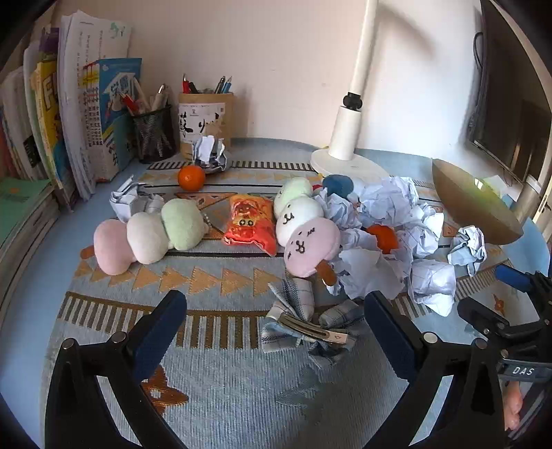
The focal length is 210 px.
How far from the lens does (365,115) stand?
0.39 metres

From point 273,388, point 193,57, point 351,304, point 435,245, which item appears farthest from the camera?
point 193,57

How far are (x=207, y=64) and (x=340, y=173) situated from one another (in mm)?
324

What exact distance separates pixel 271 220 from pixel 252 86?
299mm

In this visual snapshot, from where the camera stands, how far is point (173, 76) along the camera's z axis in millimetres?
298

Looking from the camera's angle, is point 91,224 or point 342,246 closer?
point 342,246

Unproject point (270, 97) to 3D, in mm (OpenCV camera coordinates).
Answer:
(-7, -259, 358)

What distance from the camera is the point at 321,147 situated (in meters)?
0.43

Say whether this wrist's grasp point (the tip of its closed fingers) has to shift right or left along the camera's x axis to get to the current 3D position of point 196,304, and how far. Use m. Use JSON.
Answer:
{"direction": "left", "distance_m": 0.059}

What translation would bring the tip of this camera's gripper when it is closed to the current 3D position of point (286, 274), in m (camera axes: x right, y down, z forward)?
(0.011, 0.003, 0.051)

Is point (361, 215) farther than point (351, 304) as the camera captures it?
Yes

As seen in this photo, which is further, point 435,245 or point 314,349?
point 435,245

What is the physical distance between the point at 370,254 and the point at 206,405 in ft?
0.51

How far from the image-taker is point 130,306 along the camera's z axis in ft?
0.44

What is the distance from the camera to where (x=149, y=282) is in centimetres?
15.5

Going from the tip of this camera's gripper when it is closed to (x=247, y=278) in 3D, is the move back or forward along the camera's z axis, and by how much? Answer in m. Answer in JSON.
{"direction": "forward", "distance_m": 0.043}

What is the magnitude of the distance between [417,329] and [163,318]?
0.10 meters

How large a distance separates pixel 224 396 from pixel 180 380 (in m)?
0.03

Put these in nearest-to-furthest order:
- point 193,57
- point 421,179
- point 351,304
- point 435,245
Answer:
1. point 351,304
2. point 435,245
3. point 193,57
4. point 421,179

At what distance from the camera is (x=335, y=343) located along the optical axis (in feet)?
0.40

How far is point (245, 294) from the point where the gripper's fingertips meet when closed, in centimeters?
4.1

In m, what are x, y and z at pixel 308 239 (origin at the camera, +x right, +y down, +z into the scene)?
(0.026, 0.006, 0.159)

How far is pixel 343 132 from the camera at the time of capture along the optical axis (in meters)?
0.34

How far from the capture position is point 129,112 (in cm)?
27.0

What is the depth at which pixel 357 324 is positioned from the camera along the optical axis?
0.481 feet

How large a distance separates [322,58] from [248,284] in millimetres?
418

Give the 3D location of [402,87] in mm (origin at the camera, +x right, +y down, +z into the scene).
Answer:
(294, -328, 337)
